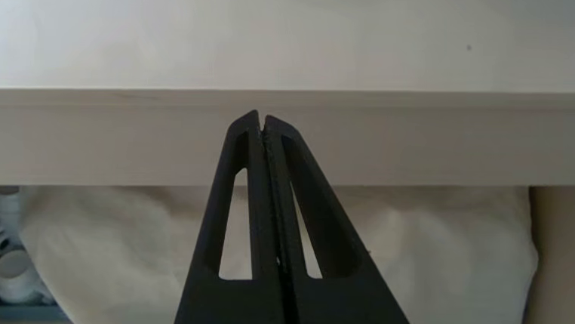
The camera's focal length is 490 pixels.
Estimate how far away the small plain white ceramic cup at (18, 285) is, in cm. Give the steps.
True size ≈ 8.0 cm
Edge pixels: (1, 256), (29, 303)
Size in the image = √((29 − 1)² + (303 − 256)²) = 55 px
Distance from the camera = focal length × true size / size in the image = 490 × 8.0 / 55 = 71.3 cm
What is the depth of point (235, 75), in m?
0.346
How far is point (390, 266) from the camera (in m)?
0.620
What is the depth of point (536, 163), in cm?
39.0
